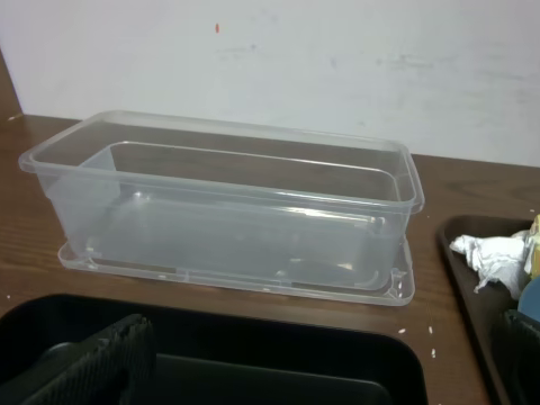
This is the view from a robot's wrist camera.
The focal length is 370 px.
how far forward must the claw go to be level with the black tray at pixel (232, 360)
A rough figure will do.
Something like 4 inches.

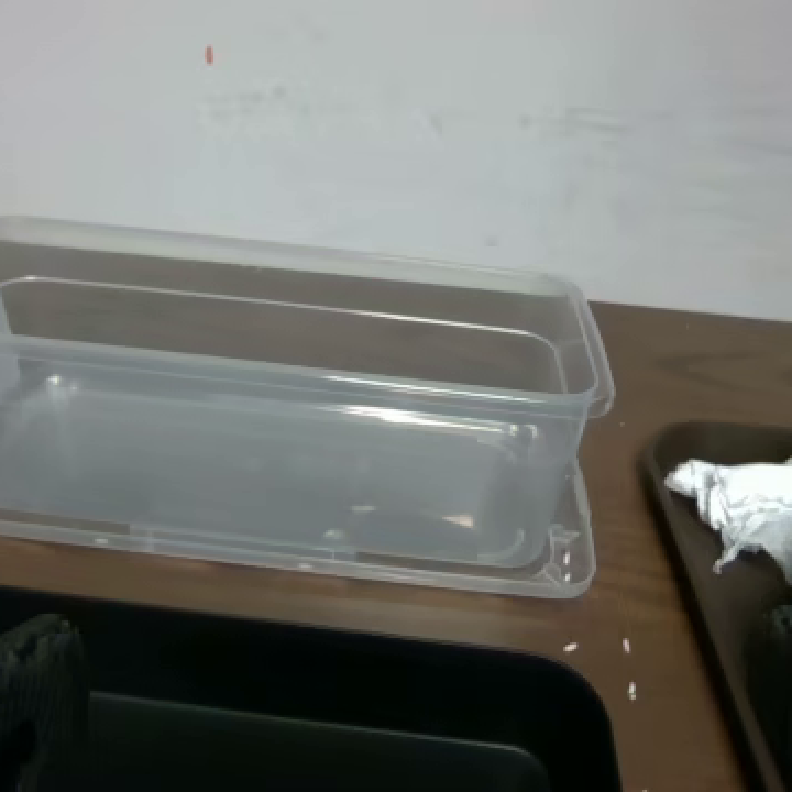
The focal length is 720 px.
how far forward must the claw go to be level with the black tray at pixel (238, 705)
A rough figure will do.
Something like 4 inches.

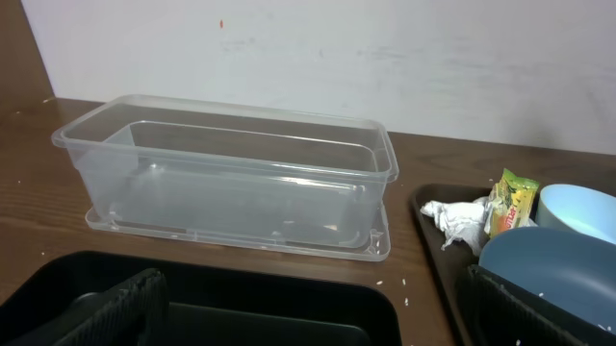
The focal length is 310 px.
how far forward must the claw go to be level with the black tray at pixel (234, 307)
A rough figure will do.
Something like 4 inches.

